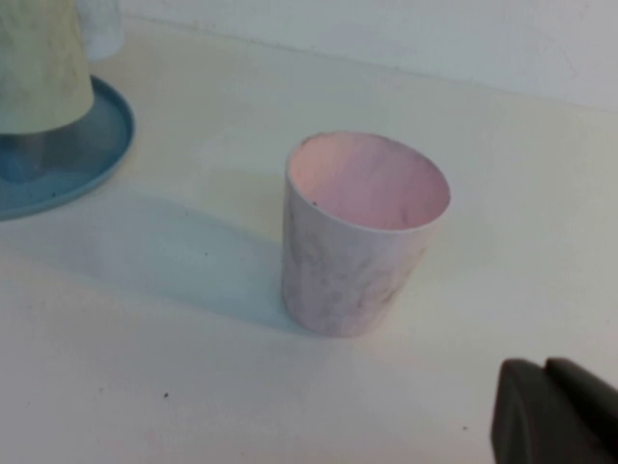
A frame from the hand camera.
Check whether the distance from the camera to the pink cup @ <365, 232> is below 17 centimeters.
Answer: No.
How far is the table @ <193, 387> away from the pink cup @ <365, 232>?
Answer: 10.3 centimeters.
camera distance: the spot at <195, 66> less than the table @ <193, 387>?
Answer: No.
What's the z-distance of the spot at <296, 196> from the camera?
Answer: 23.0 centimeters.
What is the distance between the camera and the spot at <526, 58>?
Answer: 46.1 centimeters.
